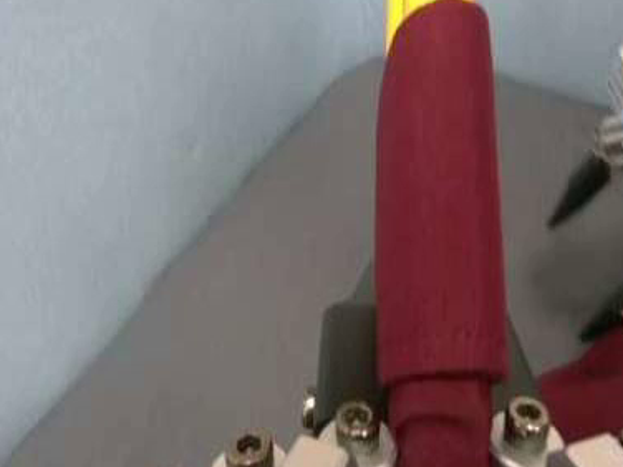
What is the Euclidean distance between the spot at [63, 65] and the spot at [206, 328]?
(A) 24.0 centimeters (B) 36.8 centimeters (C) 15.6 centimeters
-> (A)
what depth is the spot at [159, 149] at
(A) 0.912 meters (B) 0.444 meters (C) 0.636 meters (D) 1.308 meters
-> (C)
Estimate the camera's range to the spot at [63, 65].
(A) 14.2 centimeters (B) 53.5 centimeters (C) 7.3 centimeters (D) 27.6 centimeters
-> (B)
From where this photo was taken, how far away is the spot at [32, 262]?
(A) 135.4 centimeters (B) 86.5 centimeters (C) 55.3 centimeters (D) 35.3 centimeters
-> (C)
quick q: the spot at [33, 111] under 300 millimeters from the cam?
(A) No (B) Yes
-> (A)
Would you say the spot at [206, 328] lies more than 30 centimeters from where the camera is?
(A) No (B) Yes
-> (B)
